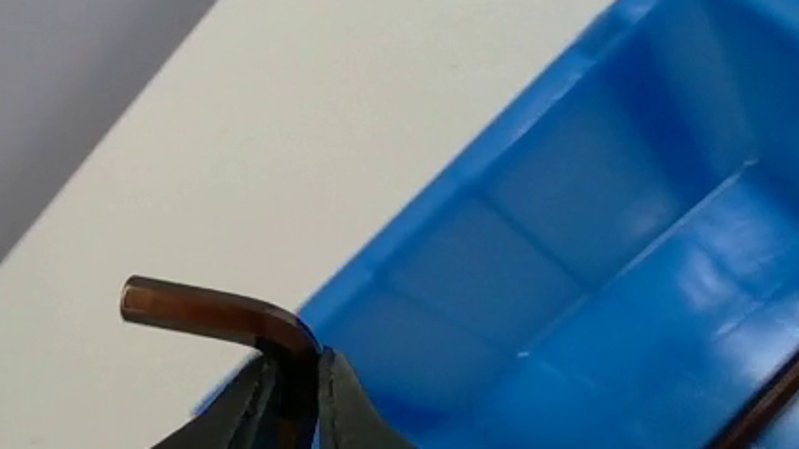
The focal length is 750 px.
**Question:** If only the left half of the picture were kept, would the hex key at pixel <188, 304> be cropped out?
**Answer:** No

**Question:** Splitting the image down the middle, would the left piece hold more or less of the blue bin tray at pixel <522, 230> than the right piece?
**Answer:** Less

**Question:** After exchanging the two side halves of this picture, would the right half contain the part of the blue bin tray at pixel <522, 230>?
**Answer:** No

